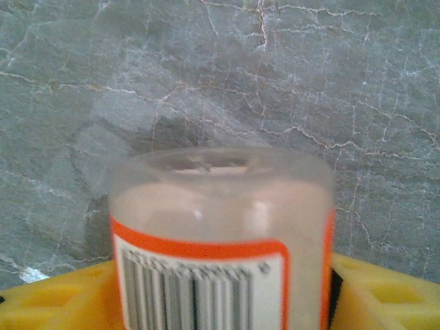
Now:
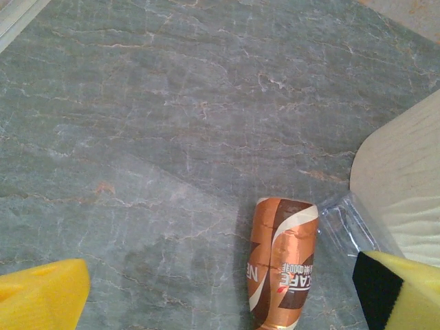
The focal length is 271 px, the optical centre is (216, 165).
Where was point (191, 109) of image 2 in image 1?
[229, 14]
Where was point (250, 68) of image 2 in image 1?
out of view
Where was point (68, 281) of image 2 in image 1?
on the gripper
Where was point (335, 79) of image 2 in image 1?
out of view
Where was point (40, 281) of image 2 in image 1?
on the gripper
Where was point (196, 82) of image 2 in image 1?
out of view
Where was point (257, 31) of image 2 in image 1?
out of view
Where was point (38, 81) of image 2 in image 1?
out of view
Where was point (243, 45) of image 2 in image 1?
out of view
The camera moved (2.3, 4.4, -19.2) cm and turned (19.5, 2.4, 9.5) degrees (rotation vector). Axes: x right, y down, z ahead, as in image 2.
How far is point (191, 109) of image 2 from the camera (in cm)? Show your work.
Same point in image 1: (229, 14)
Lens distortion: small
With the camera's turn undone = (229, 14) rotated by (-19.5, -2.4, -9.5) degrees = (202, 119)
Disparity in x = 202 - 191 = 11 px
Pixels from centre = 202 - 216 = -14 px
Depth = (focal length * move right - pixels from centre * move ahead) / disparity = (271 * 2.3 - (-14) * (-19.2)) / 11 = (623.3 - 268.8) / 11 = 354.5 / 11 = 32.2 cm
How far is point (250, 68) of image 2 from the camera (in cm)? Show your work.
Same point in image 1: out of view, so can't triangulate
Depth ~ 34.9 cm
